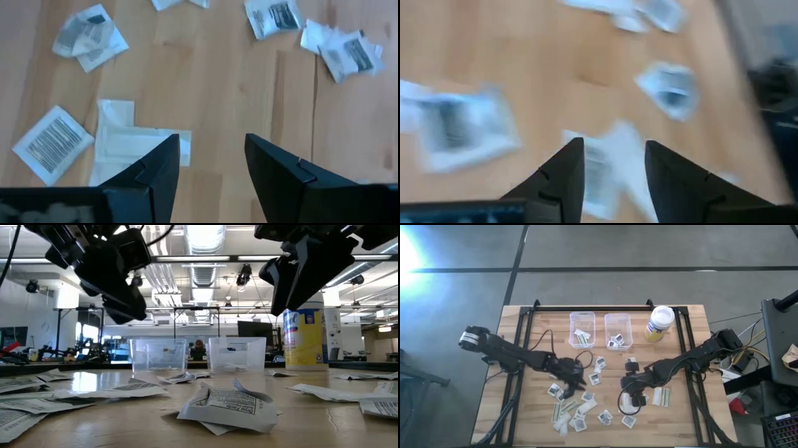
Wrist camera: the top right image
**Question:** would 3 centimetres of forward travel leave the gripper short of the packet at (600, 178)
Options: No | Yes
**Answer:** Yes

